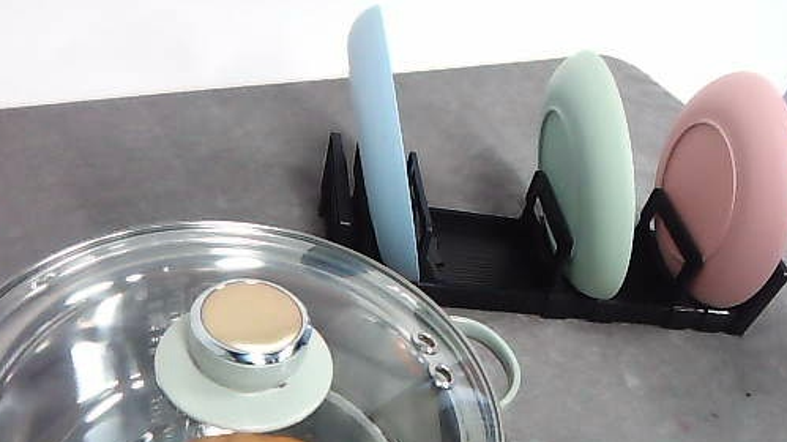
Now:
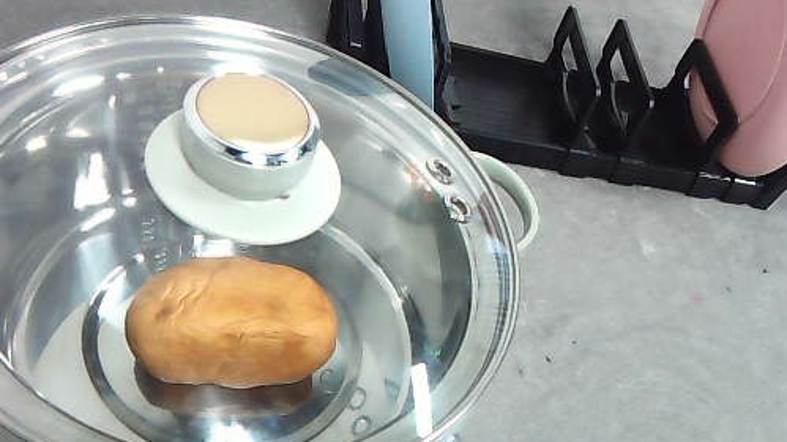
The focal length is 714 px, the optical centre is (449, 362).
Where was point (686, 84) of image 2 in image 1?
[652, 227]
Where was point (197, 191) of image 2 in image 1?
[202, 389]
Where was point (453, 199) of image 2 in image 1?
[437, 368]
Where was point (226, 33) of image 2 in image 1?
[227, 233]
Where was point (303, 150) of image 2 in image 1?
[298, 345]
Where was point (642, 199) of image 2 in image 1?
[622, 335]
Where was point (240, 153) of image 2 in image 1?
[241, 356]
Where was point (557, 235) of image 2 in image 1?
[544, 376]
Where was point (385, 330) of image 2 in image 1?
out of view
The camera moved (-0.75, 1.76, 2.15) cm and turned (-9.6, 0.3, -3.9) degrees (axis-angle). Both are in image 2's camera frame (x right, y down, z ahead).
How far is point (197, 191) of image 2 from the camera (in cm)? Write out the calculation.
In image 1: (202, 389)
Lens distortion: small
With the camera's turn undone = (202, 389) rotated by (9.6, -0.3, 3.9) degrees = (198, 252)
Parallax in y = 252 - 191 = 61 px
Pixels from centre = 252 - 362 = -110 px
Depth = (focal length * move down - pixels from centre * move ahead) / parallax = (714 * 1.76 - (-110) * 2.15) / 61 = (1256.64 - (-236.5)) / 61 = 1493.14 / 61 = 24.5 cm
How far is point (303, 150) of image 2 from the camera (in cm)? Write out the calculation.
In image 1: (298, 345)
Lens distortion: small
With the camera's turn undone = (298, 345) rotated by (9.6, -0.3, 3.9) degrees = (297, 213)
Parallax in y = 213 - 150 = 63 px
Pixels from centre = 213 - 362 = -149 px
Depth = (focal length * move down - pixels from centre * move ahead) / parallax = (714 * 1.76 - (-149) * 2.15) / 63 = (1256.64 - (-320.35)) / 63 = 1576.99 / 63 = 25.0 cm
